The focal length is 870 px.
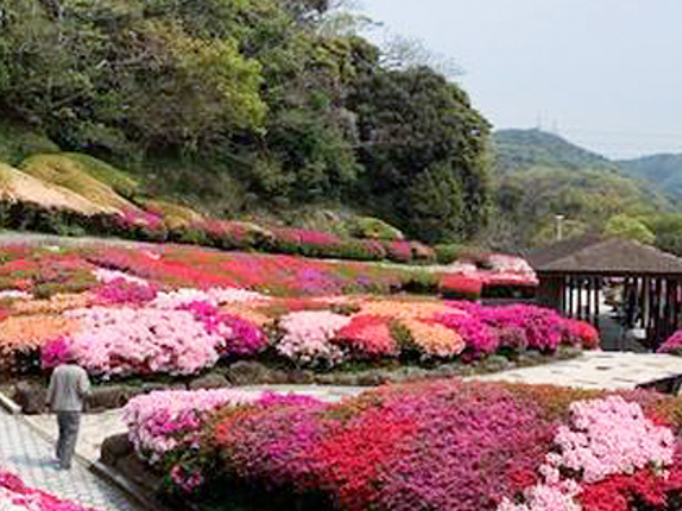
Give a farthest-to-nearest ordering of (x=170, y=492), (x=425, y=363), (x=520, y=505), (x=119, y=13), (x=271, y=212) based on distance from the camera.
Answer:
(x=271, y=212), (x=119, y=13), (x=425, y=363), (x=170, y=492), (x=520, y=505)

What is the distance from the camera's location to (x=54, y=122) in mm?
37654

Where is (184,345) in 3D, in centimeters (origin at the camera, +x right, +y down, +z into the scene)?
(-227, 133, 1310)

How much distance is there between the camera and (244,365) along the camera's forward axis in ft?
45.2

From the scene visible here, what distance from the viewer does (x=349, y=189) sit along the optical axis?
176 feet

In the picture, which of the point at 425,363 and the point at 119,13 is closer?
the point at 425,363

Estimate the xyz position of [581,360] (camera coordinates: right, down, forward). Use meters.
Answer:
(4.96, 2.16, 17.50)

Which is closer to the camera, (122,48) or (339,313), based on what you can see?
(339,313)

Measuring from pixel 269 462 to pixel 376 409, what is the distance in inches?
48.1

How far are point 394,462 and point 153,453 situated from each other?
8.81 ft

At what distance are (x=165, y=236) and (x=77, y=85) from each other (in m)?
9.02

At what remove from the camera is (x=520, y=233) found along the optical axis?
2678 inches

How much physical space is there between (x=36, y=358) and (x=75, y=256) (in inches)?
368

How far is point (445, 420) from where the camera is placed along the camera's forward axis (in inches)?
309

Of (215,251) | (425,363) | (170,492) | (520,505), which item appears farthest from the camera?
(215,251)

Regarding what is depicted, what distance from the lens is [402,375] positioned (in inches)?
573

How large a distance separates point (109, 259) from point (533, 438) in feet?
52.0

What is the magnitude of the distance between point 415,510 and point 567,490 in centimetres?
119

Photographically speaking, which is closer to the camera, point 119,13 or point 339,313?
point 339,313

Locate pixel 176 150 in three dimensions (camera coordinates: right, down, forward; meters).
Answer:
(-7.87, -5.06, 43.67)

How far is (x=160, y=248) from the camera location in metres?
28.0

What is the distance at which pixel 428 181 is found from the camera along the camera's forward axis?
5348 centimetres

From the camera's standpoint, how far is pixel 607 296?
3388 centimetres
